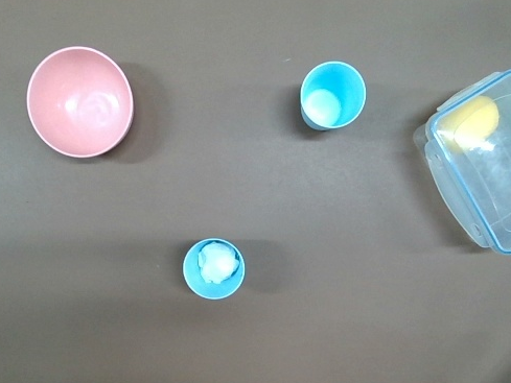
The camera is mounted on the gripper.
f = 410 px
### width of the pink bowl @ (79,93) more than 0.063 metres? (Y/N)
Y.

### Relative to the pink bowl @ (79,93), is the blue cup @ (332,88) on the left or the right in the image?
Right.

